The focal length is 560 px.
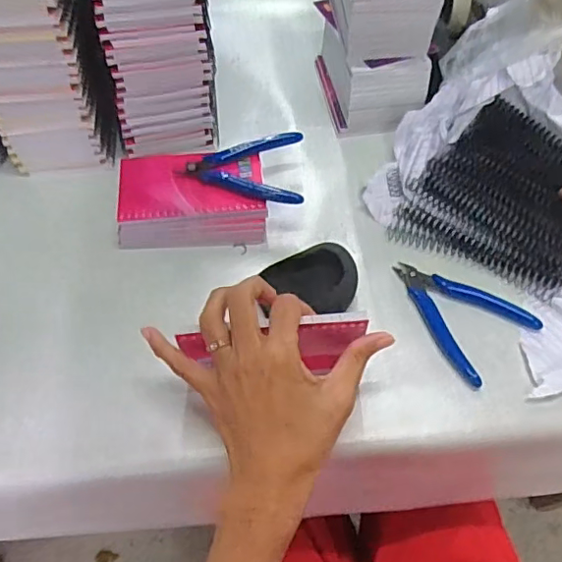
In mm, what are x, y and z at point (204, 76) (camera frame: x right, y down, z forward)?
(-69, -187, 510)

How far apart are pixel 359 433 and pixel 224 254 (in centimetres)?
19.5

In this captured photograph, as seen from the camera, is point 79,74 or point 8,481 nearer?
point 8,481

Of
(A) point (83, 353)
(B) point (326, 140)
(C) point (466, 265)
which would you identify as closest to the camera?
(A) point (83, 353)

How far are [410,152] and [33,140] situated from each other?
355 millimetres

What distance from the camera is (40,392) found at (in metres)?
0.424

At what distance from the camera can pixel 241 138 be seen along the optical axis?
588mm

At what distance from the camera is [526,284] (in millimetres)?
476

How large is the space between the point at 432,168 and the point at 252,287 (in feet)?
0.862

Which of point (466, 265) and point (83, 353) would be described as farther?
point (466, 265)

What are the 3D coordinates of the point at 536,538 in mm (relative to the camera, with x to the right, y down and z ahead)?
(501, 505, 1095)

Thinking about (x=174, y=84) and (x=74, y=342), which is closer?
(x=74, y=342)

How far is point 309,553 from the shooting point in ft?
1.870

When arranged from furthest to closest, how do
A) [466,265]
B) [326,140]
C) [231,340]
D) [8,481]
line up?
[326,140] > [466,265] > [8,481] > [231,340]

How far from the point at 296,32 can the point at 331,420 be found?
49.9cm

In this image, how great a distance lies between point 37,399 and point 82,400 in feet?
0.110

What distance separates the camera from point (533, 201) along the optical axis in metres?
0.514

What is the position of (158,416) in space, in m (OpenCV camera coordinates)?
(-0.091, 0.100, 0.416)

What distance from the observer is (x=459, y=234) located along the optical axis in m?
0.505

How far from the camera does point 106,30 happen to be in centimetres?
45.8

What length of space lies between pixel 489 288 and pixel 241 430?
259mm

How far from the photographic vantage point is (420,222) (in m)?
0.511

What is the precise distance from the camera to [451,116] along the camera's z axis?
52.7cm
